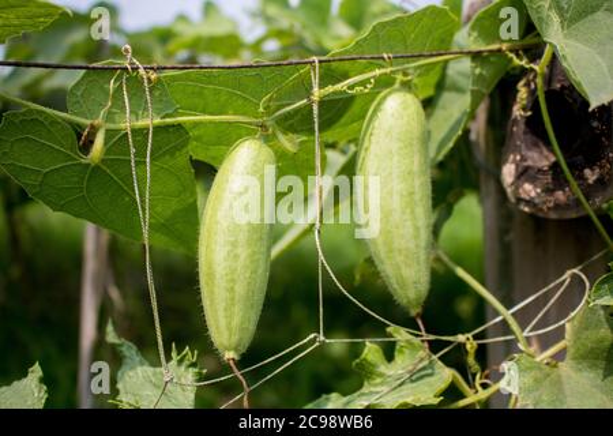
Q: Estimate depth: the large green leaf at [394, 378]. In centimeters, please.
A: Depth: 67.8cm.
